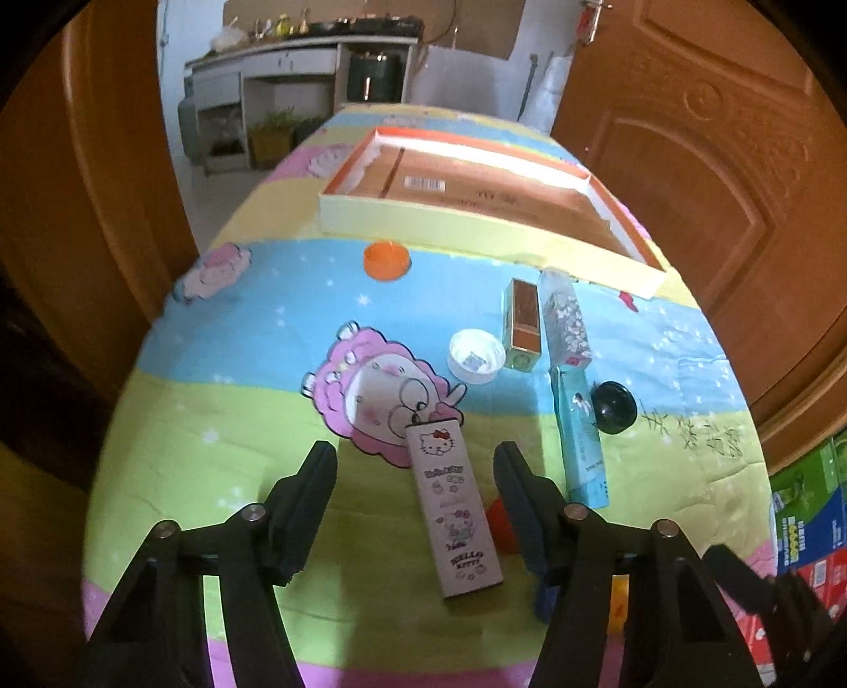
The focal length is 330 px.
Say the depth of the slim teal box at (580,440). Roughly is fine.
6 in.
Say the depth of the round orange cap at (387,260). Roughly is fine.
8 in.
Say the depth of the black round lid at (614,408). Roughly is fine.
6 in.
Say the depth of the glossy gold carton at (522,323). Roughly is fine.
7 in.
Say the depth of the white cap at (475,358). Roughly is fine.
7 in.
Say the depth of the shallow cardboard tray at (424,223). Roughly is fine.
9 in.
